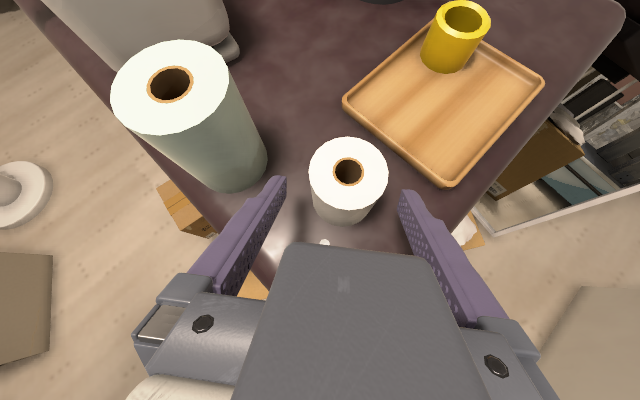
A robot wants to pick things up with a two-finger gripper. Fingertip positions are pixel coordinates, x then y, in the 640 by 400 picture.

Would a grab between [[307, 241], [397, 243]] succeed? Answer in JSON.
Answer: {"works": false, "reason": "misses"}

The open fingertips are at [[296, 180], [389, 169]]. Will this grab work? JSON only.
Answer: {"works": true}

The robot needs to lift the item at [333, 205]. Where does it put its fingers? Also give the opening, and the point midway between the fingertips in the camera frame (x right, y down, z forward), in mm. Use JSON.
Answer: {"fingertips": [[299, 175], [391, 198]], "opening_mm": 77, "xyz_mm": [20, -11, 192]}

